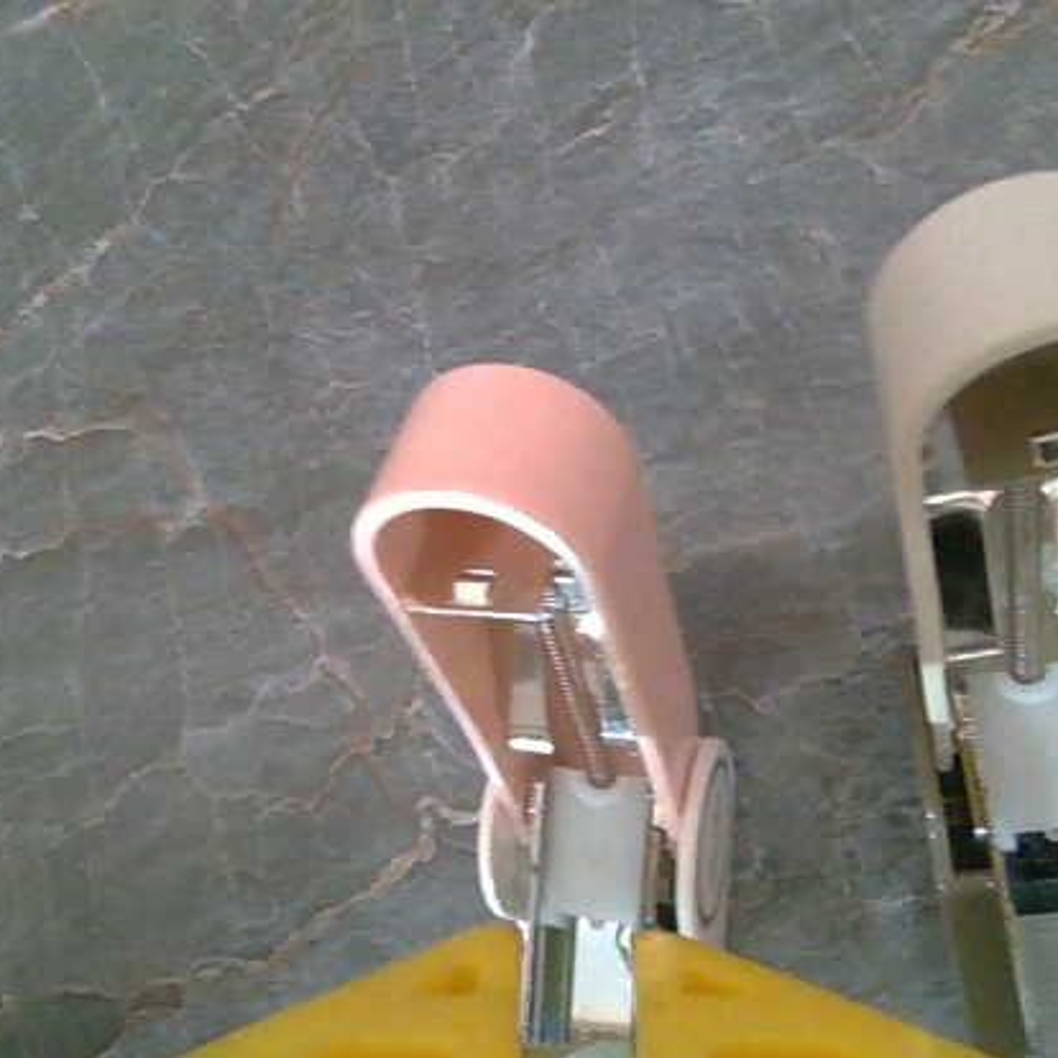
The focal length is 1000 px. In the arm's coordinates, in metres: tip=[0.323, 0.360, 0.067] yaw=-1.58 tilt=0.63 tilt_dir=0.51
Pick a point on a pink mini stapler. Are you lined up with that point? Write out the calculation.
Pink mini stapler: at (537, 548)
Spot straight below the gripper: (666, 917)
Error right in the image ≈ 0.001 m
Error up in the image ≈ 0.039 m
Image right, in the arm's axes = (cos(yaw), sin(yaw)) = (cos(-1.58), sin(-1.58)) = (-0.009, -1.000)
Image up, in the arm's axes = (-sin(yaw), cos(yaw)) = (1.000, -0.009)
Move = error right × image right + error up × image up = 0.001 × (-0.009, -1.000) + 0.039 × (1.000, -0.009) = (0.039, -0.001) m
Target = tip + move = (0.323, 0.360) + (0.039, -0.001) = (0.362, 0.359) m
Distance to move = √(0.039² + (-0.001)²) = 0.039 m
Lined up (within 0.02 m)? 0.039 ≥ 0.02, so no
